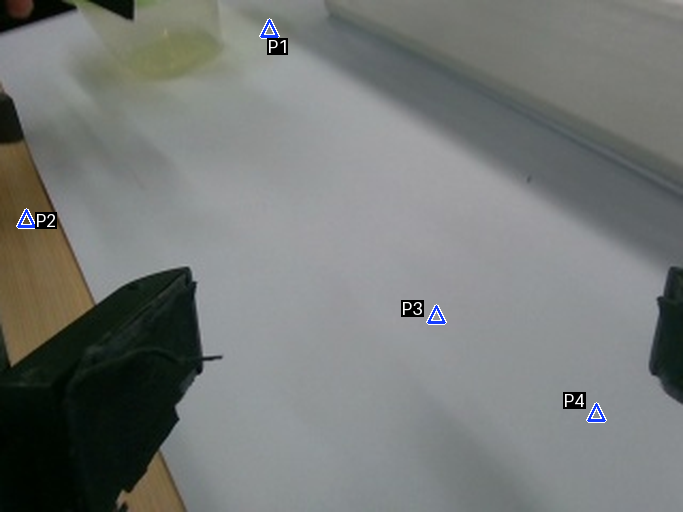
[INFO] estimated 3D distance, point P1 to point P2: 22.2 cm
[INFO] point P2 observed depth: 29.3 cm
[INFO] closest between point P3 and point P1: point P3
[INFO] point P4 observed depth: 15.6 cm
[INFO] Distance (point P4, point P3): 6.9 cm
